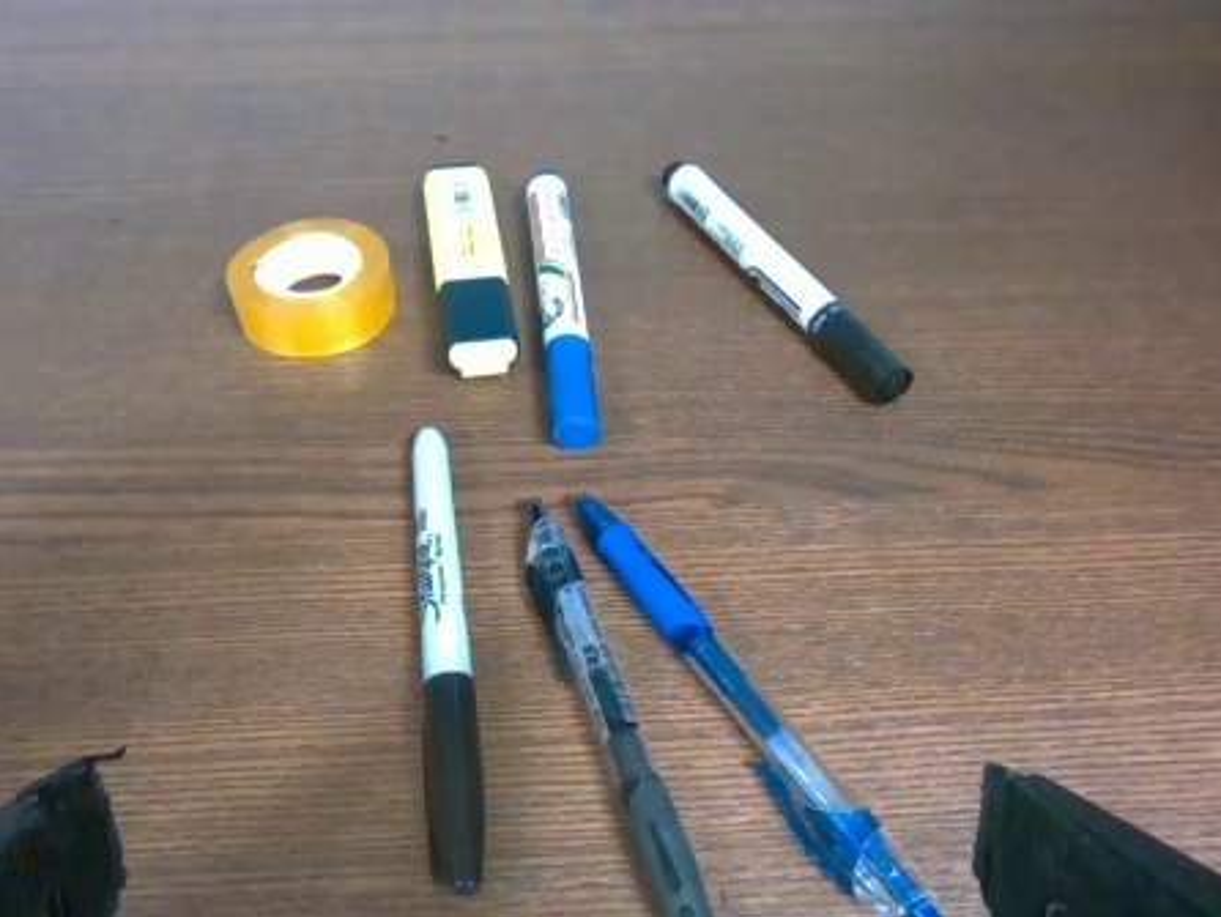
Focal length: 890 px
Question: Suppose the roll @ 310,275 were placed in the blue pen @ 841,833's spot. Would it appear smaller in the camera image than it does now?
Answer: no

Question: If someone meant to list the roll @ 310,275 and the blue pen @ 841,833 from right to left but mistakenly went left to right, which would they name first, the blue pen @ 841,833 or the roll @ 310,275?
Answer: the roll

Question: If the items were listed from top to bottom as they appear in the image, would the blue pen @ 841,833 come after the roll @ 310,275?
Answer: yes

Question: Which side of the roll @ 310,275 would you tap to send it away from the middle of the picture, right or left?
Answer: right

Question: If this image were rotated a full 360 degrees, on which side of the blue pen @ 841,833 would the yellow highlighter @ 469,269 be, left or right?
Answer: left

